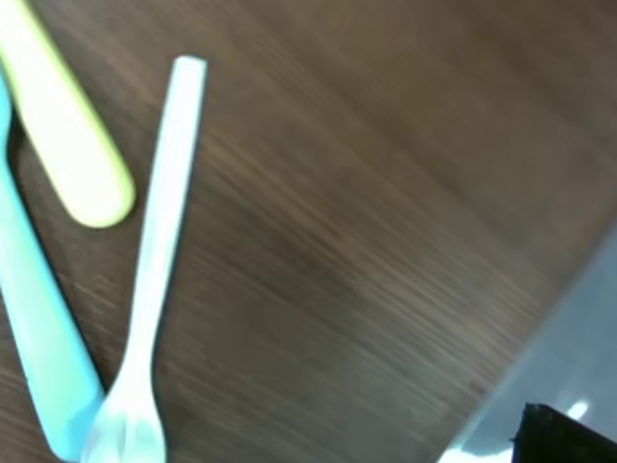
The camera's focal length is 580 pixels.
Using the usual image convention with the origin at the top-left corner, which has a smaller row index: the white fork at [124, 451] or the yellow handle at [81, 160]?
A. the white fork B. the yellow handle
B. the yellow handle
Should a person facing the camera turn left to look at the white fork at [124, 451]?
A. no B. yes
A. no
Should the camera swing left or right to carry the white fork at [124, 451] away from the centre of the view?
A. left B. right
B. right
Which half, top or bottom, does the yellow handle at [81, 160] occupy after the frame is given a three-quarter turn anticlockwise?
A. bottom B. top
B. top
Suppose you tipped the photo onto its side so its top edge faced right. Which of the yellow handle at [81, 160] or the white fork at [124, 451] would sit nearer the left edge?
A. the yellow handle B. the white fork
B. the white fork
